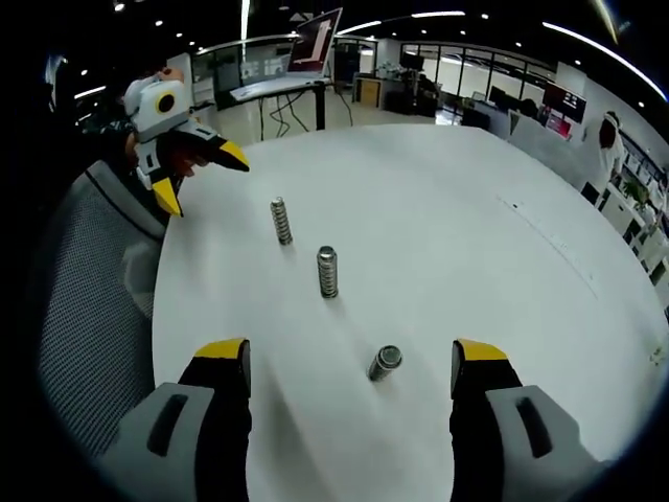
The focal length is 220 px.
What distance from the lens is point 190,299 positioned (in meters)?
0.20

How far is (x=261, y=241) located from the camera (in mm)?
260

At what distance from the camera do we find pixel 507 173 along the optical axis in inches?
17.98

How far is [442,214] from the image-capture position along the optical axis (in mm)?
303

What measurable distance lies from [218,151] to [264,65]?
5008mm

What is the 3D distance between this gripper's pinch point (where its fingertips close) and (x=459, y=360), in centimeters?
7.3

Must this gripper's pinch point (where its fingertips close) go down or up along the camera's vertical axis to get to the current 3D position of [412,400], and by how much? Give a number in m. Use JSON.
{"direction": "down", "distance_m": 0.056}

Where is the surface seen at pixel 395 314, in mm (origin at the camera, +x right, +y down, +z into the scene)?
(48, 61, 193)

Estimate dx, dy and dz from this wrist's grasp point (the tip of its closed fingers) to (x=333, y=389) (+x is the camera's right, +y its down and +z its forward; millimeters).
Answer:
(-11, 47, 19)

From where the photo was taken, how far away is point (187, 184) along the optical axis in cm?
38.8

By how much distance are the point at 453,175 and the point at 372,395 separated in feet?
1.40

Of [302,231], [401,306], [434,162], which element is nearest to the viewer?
[401,306]

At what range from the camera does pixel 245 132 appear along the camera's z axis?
2.55 m

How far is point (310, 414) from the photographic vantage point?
129 mm

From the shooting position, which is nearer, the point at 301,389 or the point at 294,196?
the point at 301,389

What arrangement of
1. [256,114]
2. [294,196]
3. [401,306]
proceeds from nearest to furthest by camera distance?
[401,306] → [294,196] → [256,114]

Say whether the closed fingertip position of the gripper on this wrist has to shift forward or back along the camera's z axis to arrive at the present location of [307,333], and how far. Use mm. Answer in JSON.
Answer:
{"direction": "forward", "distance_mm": 55}

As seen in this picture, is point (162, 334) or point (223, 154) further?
point (223, 154)

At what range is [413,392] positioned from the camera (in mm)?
140

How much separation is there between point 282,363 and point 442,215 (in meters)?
0.28

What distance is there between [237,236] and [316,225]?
10.5 cm

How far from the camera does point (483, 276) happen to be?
0.724ft

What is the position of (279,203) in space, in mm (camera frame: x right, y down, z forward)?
(-65, -46, 216)

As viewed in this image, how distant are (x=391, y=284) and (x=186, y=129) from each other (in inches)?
11.72

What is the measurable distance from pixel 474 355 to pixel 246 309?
193 millimetres

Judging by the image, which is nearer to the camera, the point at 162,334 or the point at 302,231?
the point at 162,334

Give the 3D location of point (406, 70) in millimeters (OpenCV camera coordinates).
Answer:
(1284, -3613, 3295)
